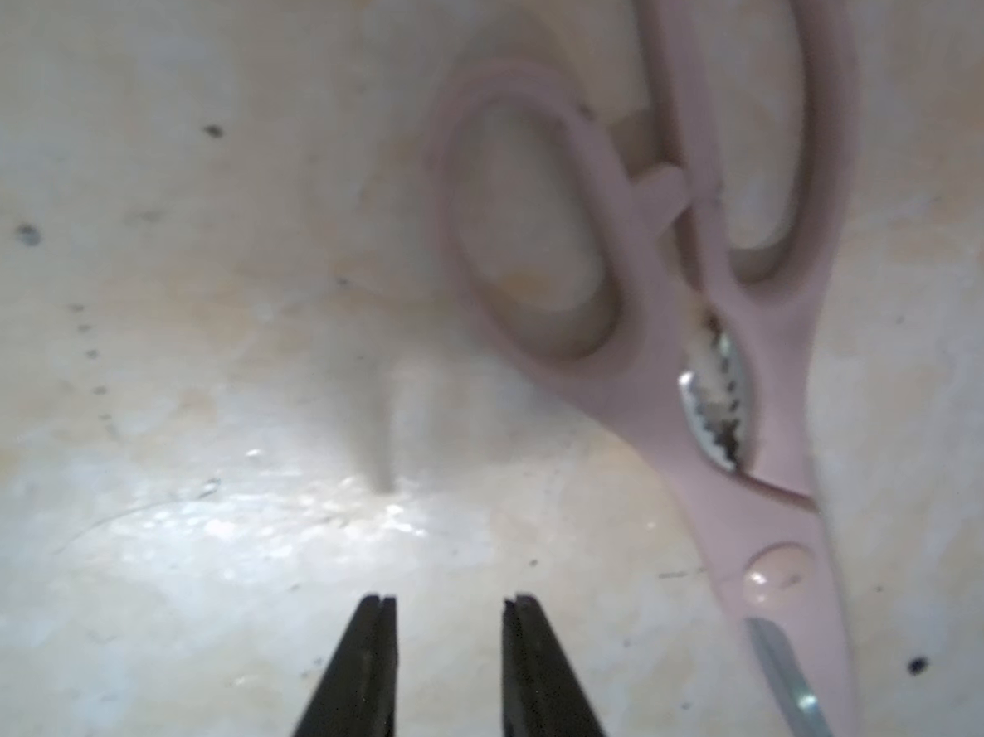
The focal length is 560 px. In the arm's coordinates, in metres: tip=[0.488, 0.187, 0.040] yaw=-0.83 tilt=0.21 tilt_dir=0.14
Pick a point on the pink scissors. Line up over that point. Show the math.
Pink scissors: pixel (740, 482)
Spot straight below the gripper: (418, 541)
Offset right in the image ≈ 0.066 m
Offset up in the image ≈ 0.013 m
Image right, in the arm's axes = (cos(yaw), sin(yaw)) = (cos(-0.83), sin(-0.83)) = (0.675, -0.738)
Image up, in the arm's axes = (-sin(yaw), cos(yaw)) = (0.738, 0.675)
Move = offset right * image right + offset up * image up = 0.066 * (0.675, -0.738) + 0.013 * (0.738, 0.675) = (0.054, -0.040) m
New position = tip + move = (0.488, 0.187) + (0.054, -0.040) = (0.542, 0.147) m
Distance to move = sqrt(0.054^2 + (-0.040)^2) = 0.067 m
Lined up before moving (within 0.02 m)? 0.067 >= 0.02, so no
